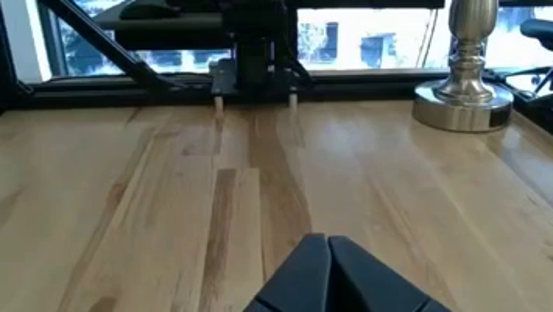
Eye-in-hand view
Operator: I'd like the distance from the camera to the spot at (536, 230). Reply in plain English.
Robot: The depth is 41.9 cm.
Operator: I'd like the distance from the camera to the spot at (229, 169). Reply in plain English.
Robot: The depth is 53.5 cm.
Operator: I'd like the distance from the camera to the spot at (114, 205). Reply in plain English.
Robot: The depth is 46.8 cm.
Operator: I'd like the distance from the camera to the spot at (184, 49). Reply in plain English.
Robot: The depth is 100.8 cm.
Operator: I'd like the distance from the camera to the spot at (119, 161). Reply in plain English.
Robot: The depth is 55.5 cm.
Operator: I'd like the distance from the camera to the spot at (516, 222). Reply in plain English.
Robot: The depth is 43.0 cm.
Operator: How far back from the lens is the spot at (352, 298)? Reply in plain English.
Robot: Depth: 8.1 cm.
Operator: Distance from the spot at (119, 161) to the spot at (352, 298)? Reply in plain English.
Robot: approx 50.9 cm
